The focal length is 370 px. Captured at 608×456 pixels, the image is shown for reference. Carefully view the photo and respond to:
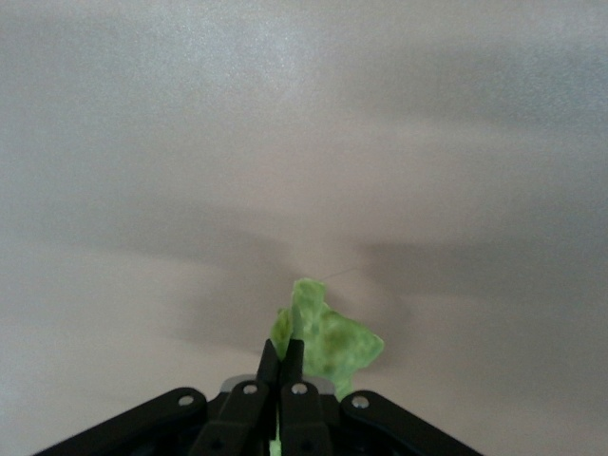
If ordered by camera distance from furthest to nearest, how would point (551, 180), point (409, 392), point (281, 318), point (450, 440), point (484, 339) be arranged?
point (409, 392)
point (484, 339)
point (551, 180)
point (281, 318)
point (450, 440)

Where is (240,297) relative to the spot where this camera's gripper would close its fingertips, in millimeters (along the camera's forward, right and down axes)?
(87, -35, -17)

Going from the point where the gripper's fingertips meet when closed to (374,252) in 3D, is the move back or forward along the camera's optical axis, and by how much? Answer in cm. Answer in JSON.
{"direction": "forward", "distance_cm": 6.0}

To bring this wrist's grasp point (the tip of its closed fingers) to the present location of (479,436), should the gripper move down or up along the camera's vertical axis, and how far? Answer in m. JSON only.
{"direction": "down", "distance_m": 0.087}

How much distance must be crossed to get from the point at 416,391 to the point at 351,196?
0.497ft

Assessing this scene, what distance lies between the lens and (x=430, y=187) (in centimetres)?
20.4

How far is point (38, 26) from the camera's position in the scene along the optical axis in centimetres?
20.3

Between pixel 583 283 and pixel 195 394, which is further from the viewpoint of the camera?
pixel 583 283

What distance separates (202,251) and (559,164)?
0.212m

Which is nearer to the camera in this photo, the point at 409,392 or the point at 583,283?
the point at 583,283

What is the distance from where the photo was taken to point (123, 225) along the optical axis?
0.801 ft

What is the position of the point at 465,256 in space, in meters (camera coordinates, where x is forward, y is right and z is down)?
(0.217, 0.094, 0.015)

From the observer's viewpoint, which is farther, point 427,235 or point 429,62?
point 427,235

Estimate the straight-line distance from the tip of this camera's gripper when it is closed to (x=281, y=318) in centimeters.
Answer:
2.3

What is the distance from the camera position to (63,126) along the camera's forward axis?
22.4 centimetres

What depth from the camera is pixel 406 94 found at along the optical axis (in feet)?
0.618

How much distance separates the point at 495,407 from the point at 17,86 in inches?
14.61

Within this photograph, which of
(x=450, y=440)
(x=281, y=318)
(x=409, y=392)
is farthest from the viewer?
(x=409, y=392)

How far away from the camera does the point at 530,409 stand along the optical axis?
0.825 feet

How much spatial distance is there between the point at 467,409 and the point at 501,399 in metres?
0.024

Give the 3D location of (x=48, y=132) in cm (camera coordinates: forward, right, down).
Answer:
(22.6, -16.0, -6.2)

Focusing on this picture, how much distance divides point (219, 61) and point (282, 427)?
0.179m

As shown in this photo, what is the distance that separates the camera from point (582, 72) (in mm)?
173

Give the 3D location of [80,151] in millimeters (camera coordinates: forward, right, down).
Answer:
(228, -142, -50)

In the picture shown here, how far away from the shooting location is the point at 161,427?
98mm

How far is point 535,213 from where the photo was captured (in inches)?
7.92

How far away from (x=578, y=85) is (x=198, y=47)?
7.54 inches
